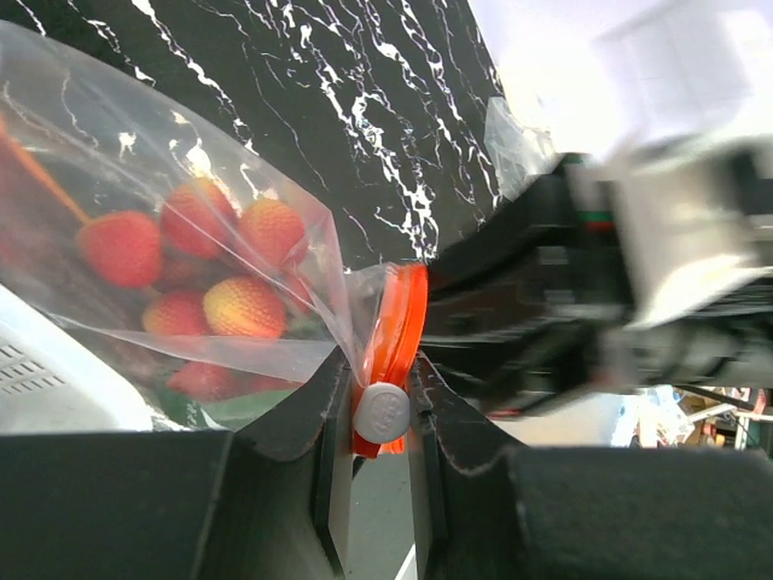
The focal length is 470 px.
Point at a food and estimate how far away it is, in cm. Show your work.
Location: (118, 244)
Opposite edges: (117, 211), (122, 287)
Apparent span = √((122 − 117)² + (287 − 211)²) = 76 px
Physical span ≈ 4.9 cm
Depth = focal length × physical span ÷ apparent span = 470 × 4.9 ÷ 76 = 30.3 cm
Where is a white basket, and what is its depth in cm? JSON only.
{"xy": [57, 389], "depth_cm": 21.6}
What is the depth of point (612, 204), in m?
0.144
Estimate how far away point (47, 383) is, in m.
0.216
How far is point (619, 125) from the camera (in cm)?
64.3
